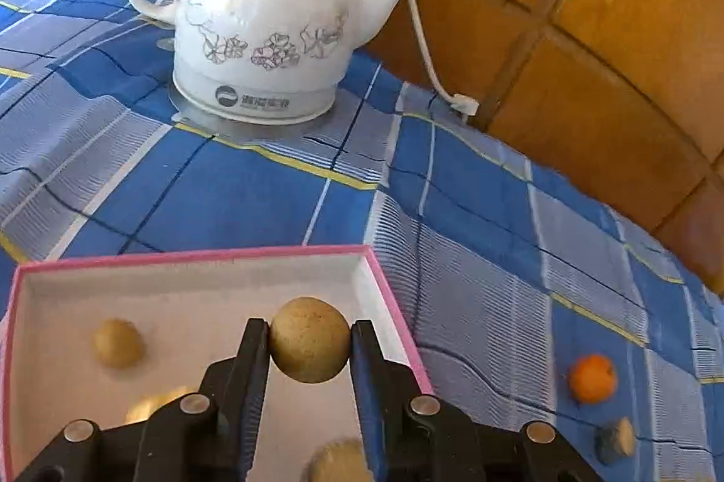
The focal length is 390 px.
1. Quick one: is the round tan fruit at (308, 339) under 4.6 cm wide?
yes
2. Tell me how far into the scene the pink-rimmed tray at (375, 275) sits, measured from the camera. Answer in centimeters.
20.0
